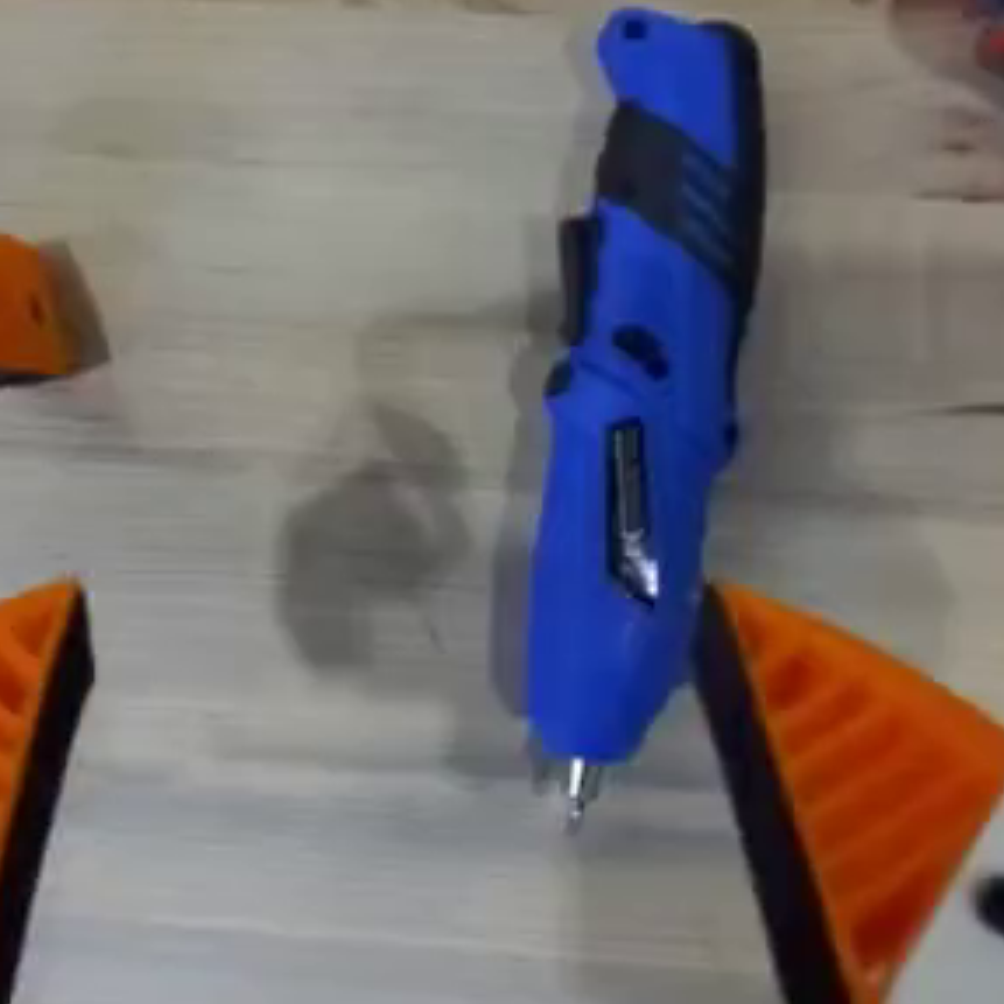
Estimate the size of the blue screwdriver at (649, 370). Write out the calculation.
True span ~ 19.7 cm
Endpoints: (614, 760), (681, 22)
Span in the image = sqrt((681 - 614)**2 + (760 - 22)**2) = 741 px
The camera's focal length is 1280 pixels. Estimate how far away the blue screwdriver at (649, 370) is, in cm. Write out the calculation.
Depth = focal length * true span / span in the image = 1280 * 19.7 / 741 = 34.0 cm
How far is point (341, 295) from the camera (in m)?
0.380
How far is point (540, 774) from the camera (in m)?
0.395
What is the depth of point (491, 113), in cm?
37.0
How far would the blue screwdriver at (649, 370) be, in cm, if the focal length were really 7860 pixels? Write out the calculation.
Depth = focal length * true span / span in the image = 7860 * 19.7 / 741 = 209.0 cm
